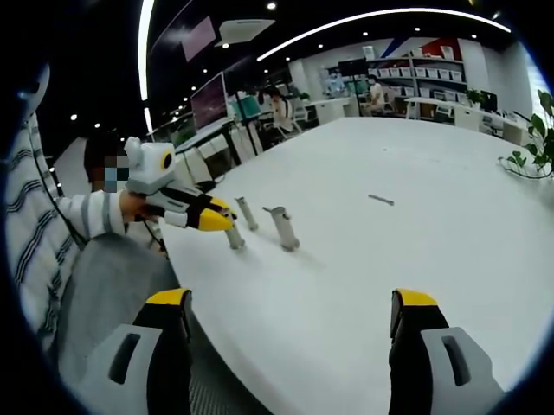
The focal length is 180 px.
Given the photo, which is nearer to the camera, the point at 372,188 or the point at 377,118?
the point at 372,188

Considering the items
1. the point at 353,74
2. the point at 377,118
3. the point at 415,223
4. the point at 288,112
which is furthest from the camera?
the point at 353,74

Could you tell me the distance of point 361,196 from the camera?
1.035ft

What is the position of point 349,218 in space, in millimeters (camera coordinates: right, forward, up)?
(101, 280, -10)

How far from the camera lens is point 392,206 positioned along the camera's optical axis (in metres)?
0.27

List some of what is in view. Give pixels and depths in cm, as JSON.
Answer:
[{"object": "loose cotter pin", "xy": [381, 199], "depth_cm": 29.4}, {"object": "pins", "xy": [281, 226], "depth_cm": 23.7}]

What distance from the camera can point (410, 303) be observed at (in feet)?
0.24

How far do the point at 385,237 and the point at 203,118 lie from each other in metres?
0.97

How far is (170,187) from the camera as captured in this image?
0.804 feet

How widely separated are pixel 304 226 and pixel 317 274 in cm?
9.6

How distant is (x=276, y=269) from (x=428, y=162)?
43.7 cm

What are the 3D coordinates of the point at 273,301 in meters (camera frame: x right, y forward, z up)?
(-0.015, 0.198, -0.105)

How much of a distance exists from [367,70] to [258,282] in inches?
165.17

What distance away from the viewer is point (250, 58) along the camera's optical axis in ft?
4.63

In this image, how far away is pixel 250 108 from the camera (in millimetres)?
1785

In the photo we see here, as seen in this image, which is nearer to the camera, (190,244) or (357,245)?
(357,245)

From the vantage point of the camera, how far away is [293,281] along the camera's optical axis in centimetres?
21.4

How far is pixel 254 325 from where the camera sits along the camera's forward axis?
175mm
